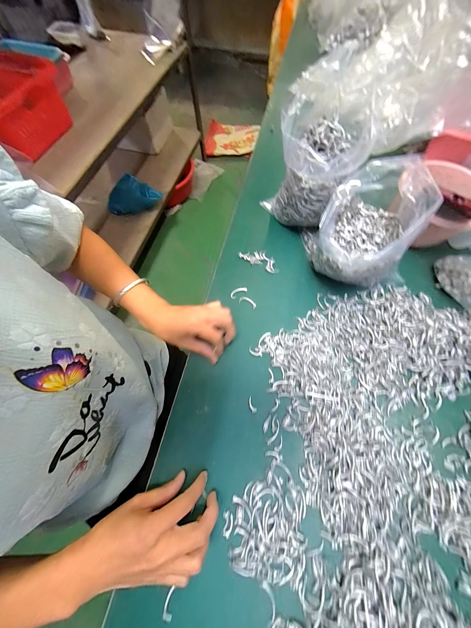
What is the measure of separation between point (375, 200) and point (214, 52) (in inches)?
102.64

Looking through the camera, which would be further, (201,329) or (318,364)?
(318,364)

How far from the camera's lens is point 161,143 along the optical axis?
1.230m

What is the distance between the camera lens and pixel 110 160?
1.243 metres

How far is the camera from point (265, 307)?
0.351m

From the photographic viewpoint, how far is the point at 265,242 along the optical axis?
40.5 cm

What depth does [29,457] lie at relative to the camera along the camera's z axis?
0.156 metres

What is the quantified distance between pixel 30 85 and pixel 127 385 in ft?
3.567

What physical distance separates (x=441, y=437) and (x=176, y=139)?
1739 millimetres

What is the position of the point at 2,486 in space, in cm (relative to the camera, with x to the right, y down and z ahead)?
(-16.1, 11.9, 14.2)

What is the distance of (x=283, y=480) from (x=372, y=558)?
0.114 m

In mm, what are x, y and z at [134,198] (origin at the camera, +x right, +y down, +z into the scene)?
(-490, -563, 1004)

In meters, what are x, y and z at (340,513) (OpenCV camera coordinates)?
(0.123, 0.234, 0.242)

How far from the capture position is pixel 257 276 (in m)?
0.375

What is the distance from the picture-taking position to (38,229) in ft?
0.676

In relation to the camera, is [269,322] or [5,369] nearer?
[5,369]

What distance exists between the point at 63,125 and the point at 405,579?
1.402 meters

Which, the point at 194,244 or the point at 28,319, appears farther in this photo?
the point at 194,244

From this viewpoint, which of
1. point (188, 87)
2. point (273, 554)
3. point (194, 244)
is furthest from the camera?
point (188, 87)

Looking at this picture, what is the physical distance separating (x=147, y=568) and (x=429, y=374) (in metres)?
0.411

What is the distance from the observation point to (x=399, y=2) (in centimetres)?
53.2

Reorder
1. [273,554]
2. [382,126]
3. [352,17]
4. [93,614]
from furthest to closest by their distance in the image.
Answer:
[93,614] > [352,17] > [382,126] > [273,554]

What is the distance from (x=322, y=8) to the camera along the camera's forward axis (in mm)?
703
